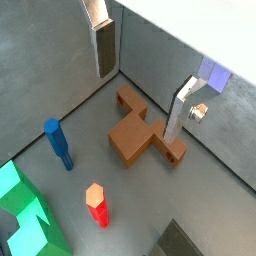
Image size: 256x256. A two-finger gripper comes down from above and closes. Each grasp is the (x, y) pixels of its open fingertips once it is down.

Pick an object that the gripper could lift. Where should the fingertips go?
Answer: [[45, 150], [70, 131]]

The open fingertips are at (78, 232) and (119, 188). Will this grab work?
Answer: Yes

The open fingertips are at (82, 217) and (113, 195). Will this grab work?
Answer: Yes

